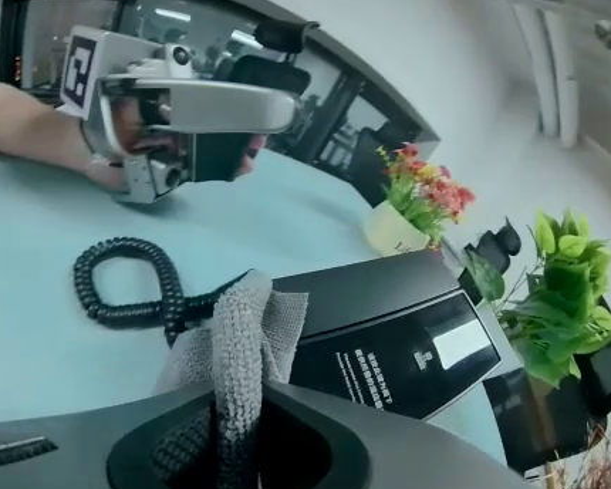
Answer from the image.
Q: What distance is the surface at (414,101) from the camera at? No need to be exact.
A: Roughly 2.0 m.
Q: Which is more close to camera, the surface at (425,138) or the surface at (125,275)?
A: The surface at (125,275).
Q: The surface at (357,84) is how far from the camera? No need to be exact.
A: Roughly 1.9 m.
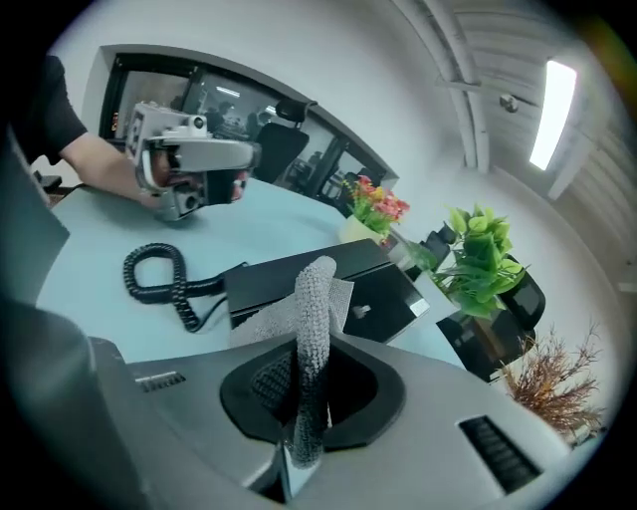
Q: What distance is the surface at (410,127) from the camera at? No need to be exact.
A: Roughly 1.7 m.
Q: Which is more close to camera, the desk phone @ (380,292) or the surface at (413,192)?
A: The desk phone @ (380,292).
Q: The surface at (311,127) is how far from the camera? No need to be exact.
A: Roughly 1.6 m.
